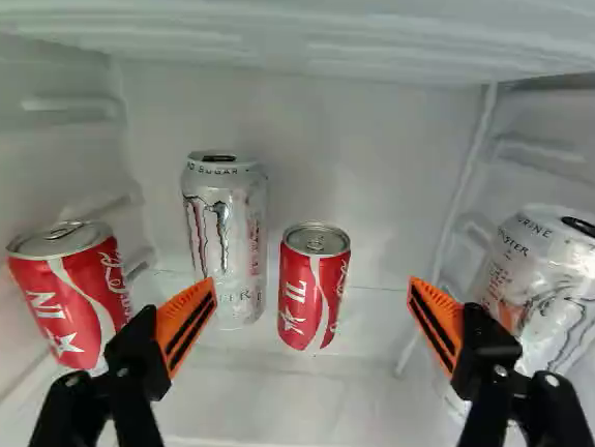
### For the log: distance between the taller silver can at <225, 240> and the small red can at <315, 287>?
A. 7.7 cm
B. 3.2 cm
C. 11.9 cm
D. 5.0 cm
A.

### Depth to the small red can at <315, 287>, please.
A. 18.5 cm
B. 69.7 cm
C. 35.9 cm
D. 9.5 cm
A.

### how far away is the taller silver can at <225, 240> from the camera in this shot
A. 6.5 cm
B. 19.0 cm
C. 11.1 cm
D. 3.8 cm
B.

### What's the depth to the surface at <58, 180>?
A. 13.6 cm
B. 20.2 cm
B.

